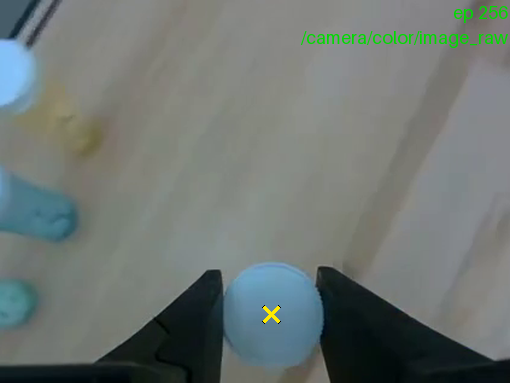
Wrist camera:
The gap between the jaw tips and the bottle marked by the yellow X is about 1.6 cm.
